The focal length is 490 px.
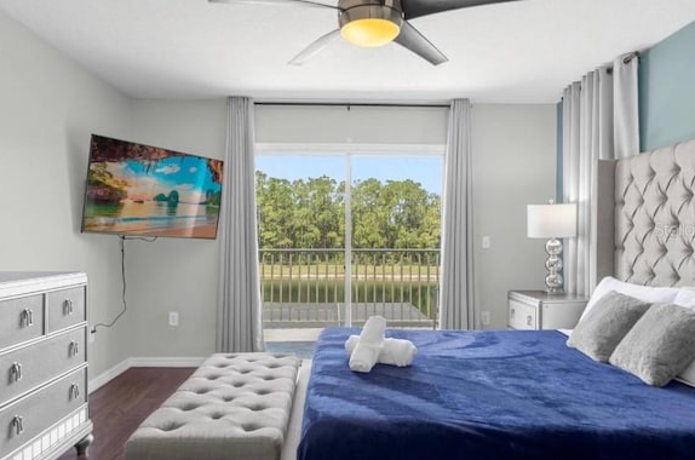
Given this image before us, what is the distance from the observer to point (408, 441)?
1640 millimetres

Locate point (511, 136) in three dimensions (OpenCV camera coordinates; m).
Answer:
(1.63, -0.93, 4.80)

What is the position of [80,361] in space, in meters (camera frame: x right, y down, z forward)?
(-1.49, 0.73, 2.72)

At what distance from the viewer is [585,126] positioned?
13.2 feet

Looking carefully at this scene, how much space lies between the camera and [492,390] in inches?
79.6

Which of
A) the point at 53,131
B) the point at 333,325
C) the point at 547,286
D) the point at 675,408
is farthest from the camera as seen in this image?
the point at 333,325

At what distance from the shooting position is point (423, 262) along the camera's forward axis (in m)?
5.36

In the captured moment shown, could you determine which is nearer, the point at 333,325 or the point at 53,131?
the point at 53,131

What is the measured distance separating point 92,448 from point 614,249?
375 centimetres

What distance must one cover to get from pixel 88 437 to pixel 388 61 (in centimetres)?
316

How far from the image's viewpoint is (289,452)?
201 centimetres

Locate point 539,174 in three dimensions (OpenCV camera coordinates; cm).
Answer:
(190, -55, 481)

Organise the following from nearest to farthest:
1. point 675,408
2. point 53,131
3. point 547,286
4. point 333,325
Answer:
point 675,408 → point 53,131 → point 547,286 → point 333,325

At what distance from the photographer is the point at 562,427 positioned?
1.64 m

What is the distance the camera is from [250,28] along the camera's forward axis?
10.1 ft

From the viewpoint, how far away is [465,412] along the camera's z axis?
5.84 ft

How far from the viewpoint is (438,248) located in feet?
16.8

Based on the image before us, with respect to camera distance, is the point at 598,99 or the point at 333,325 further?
the point at 333,325

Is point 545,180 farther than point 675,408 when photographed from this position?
Yes

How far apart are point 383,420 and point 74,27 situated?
306cm

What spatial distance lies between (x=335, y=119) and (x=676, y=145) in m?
2.85

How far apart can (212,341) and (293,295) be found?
3.86ft

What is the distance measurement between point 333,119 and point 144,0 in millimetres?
2277
